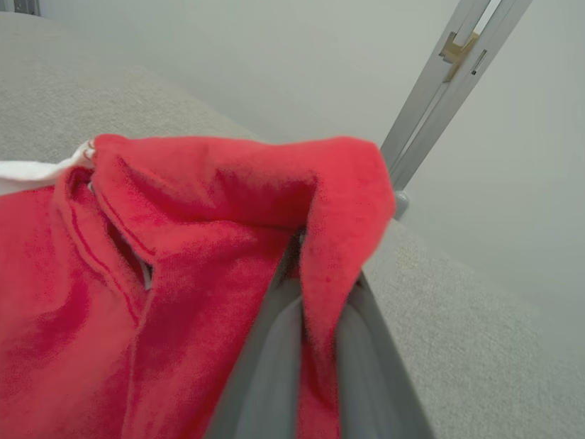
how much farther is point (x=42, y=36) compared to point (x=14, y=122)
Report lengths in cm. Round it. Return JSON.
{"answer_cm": 12}
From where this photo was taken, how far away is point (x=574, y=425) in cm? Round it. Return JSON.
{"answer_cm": 25}
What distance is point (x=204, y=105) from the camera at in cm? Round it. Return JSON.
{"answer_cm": 40}
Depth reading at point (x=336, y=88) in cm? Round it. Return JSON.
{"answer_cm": 60}
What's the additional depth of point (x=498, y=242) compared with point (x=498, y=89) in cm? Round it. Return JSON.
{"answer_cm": 11}
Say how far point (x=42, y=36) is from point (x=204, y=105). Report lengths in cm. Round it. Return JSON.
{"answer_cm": 20}
